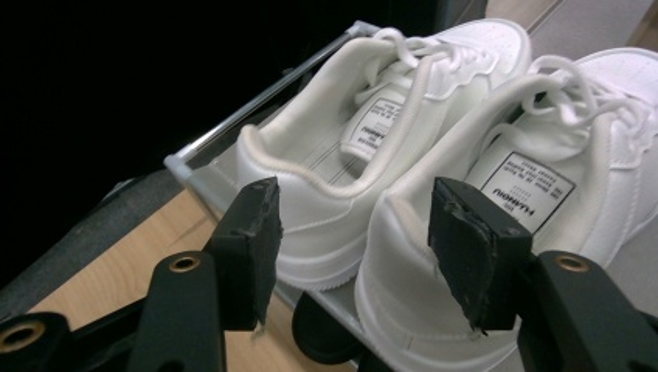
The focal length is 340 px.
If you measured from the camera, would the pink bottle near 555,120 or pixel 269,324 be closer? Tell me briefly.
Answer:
I don't see the pink bottle anywhere in the frame.
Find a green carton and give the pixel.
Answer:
This photo doesn't show any green carton.
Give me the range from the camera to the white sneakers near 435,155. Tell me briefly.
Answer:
The white sneakers near 435,155 lies at roughly 16.5 centimetres from the camera.
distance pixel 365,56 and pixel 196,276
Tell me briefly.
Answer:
The 3D distance between pixel 365,56 and pixel 196,276 comes to 17.9 centimetres.
